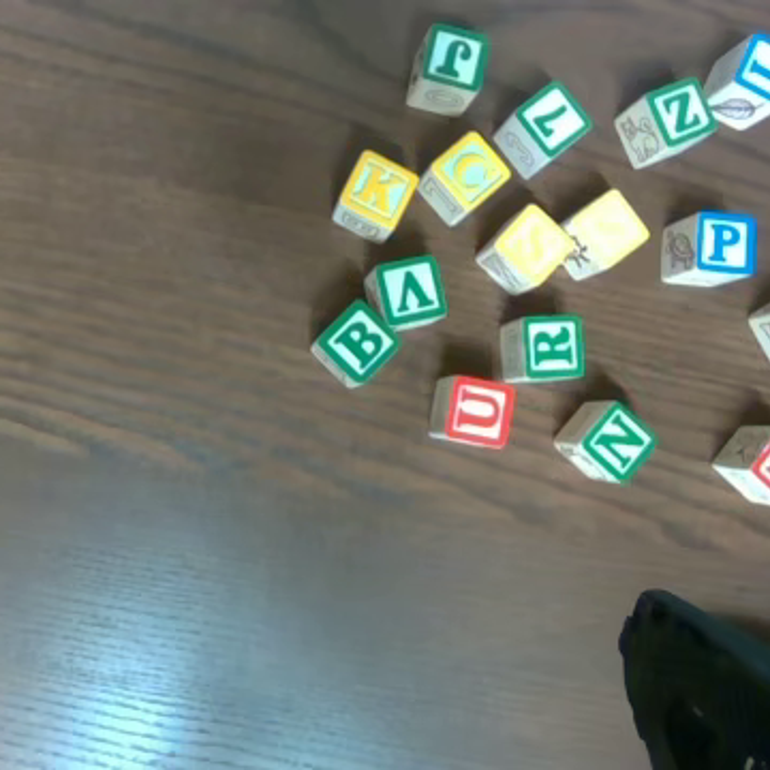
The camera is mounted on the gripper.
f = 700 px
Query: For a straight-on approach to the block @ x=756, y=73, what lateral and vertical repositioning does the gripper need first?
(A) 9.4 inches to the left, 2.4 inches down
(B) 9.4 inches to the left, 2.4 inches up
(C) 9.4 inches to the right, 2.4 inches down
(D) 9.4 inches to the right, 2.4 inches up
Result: (D) 9.4 inches to the right, 2.4 inches up
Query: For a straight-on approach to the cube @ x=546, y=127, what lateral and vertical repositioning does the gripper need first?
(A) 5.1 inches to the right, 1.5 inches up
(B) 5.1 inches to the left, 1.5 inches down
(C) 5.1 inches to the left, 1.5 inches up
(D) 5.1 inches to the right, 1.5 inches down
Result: (A) 5.1 inches to the right, 1.5 inches up
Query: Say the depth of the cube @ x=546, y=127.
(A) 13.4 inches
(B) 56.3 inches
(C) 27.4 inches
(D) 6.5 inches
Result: (A) 13.4 inches
